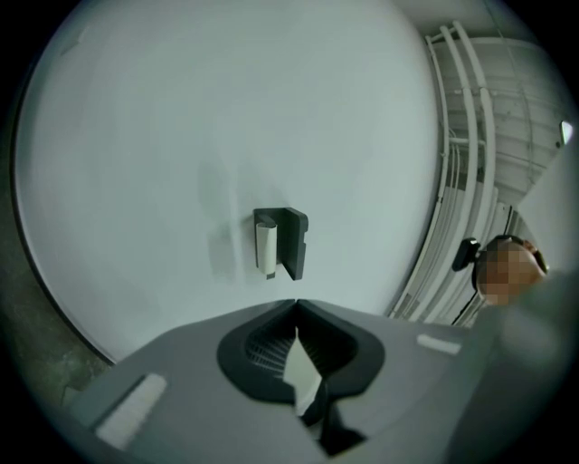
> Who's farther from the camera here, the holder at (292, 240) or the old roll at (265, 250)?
Looks like the holder.
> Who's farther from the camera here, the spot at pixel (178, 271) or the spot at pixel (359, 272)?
Looks like the spot at pixel (359, 272).
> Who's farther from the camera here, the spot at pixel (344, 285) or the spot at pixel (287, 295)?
Looks like the spot at pixel (344, 285).
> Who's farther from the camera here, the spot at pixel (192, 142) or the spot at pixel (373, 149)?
Looks like the spot at pixel (373, 149).
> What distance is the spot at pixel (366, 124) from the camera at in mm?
It's about 362 mm away.
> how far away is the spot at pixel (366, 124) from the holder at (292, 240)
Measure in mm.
I'd say 470 mm.
